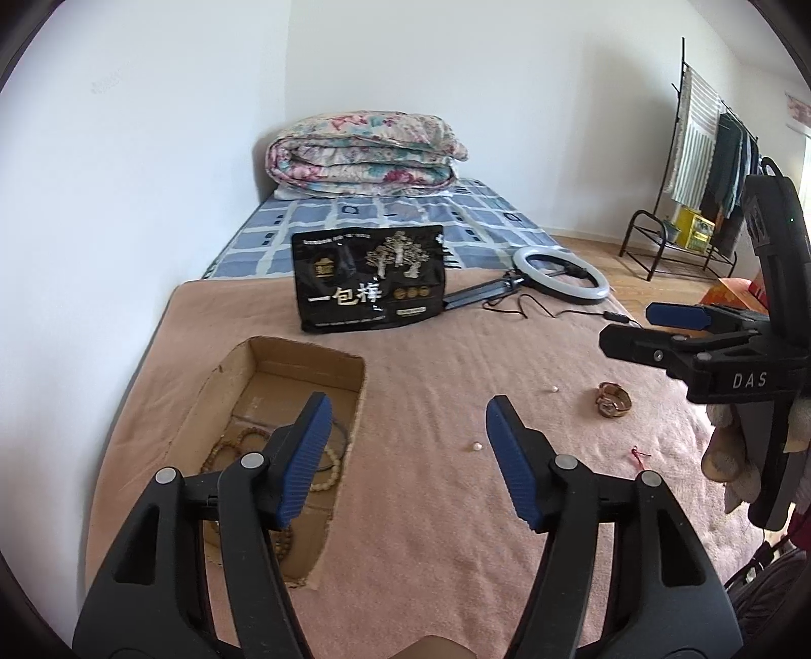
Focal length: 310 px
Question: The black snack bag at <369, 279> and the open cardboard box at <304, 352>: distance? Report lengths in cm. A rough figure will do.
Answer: Approx. 16cm

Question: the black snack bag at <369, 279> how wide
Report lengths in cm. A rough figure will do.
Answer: Approx. 16cm

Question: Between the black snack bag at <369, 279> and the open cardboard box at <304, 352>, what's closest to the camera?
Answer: The open cardboard box

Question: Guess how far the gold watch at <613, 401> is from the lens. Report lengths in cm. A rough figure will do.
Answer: Approx. 39cm

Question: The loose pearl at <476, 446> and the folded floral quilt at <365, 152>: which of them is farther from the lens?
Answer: The folded floral quilt

